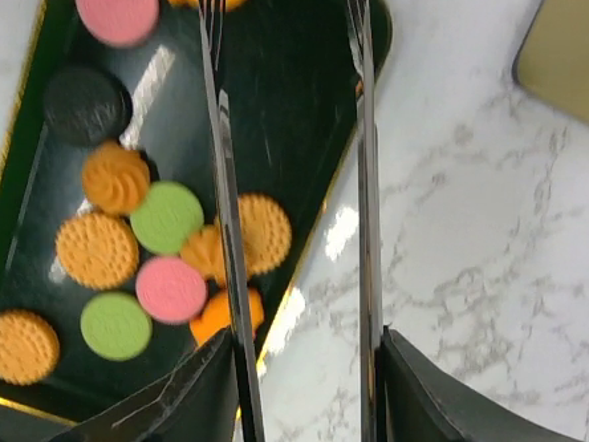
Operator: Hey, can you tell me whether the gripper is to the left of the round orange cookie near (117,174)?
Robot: no
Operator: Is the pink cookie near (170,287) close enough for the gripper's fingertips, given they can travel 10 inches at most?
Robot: yes
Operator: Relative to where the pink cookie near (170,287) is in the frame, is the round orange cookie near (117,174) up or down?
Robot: up
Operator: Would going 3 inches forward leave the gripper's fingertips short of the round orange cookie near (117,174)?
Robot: yes
